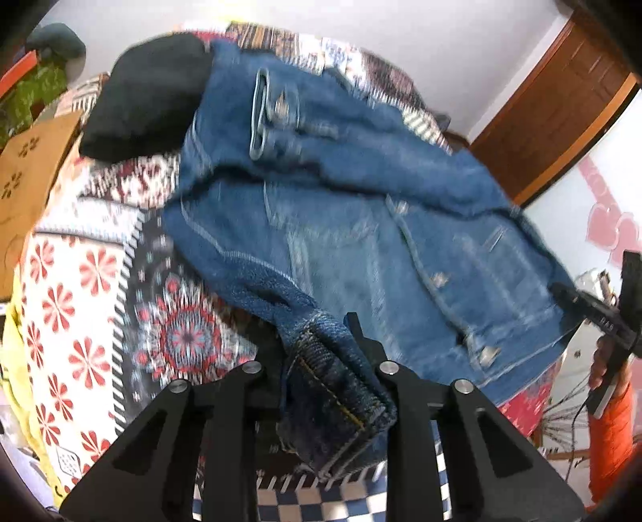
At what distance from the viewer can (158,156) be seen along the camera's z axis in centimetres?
22.0

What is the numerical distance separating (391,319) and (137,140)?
311 millimetres

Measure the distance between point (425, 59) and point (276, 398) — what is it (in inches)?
71.19

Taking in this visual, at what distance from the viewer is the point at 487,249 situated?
0.866 feet

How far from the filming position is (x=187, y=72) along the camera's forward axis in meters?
0.163

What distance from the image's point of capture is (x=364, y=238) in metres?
0.221

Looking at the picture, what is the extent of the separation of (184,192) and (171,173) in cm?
7.1

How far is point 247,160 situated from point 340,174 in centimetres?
10.2

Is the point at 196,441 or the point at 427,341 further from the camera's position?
the point at 427,341

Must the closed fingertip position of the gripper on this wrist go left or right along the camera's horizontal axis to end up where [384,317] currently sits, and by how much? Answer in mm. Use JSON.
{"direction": "right", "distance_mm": 51}

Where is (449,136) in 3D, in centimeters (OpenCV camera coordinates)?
(114.3, -108.7, 178.9)

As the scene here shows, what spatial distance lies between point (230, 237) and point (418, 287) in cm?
16.6

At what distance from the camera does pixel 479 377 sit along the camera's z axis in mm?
146

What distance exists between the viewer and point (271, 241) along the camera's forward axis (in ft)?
0.603

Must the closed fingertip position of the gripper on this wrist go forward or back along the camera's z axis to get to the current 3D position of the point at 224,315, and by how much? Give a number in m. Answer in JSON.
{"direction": "forward", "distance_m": 0.042}

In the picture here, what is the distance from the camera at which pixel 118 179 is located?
0.177 metres

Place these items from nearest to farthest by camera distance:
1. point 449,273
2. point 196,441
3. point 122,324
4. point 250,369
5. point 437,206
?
point 196,441 → point 250,369 → point 122,324 → point 449,273 → point 437,206

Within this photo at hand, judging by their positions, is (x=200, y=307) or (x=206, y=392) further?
(x=200, y=307)

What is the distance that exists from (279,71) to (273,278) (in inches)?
8.75

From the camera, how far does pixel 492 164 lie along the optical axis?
5.226ft

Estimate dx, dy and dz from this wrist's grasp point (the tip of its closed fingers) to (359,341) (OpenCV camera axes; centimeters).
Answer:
(1.5, -0.2, -3.7)

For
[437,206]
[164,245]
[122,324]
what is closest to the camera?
[122,324]

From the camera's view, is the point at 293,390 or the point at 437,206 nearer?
the point at 293,390

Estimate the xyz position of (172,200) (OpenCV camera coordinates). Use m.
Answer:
(-0.119, -0.046, 0.167)

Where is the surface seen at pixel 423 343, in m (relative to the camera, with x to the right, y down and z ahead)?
(0.081, 0.068, 0.177)

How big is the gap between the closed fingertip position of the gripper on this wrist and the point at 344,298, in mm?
55

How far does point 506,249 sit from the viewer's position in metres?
0.255
